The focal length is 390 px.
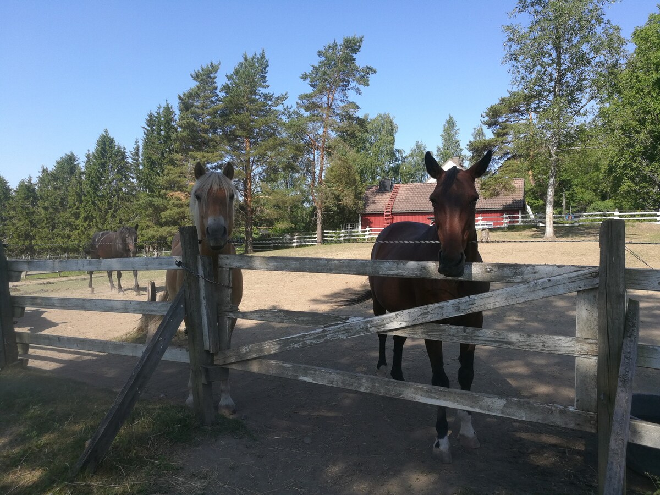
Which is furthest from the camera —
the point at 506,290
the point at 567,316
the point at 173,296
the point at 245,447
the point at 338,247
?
the point at 338,247

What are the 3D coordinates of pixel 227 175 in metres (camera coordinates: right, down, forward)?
(-1.07, -0.76, 4.05)

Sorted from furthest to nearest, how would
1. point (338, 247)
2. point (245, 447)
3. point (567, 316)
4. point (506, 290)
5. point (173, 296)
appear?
1. point (338, 247)
2. point (567, 316)
3. point (173, 296)
4. point (245, 447)
5. point (506, 290)

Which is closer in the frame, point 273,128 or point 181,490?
point 181,490

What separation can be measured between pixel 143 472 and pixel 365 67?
35.7 m

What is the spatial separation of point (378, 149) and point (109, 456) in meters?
52.2

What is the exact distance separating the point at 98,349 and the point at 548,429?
457 cm

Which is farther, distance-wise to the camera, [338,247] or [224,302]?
[338,247]

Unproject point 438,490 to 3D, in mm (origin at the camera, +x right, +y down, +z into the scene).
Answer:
(746, 1670, 2643)

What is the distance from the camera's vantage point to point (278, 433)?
349 cm

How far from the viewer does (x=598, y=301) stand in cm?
216

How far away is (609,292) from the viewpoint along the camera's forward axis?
211 cm

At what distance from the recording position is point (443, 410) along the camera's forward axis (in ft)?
10.1

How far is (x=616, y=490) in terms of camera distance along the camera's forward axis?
1767mm

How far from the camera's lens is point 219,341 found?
11.8 ft

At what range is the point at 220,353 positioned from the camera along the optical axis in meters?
3.55

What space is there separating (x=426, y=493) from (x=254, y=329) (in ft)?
18.0

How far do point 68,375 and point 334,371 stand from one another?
14.1 feet

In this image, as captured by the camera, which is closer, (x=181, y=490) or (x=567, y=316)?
(x=181, y=490)

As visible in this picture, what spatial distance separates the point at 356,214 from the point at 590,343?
41.5 metres

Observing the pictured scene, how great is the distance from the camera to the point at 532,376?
185 inches

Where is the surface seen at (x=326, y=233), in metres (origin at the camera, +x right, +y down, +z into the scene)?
(-0.35, -1.35, 37.19)

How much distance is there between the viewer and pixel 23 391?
418 cm
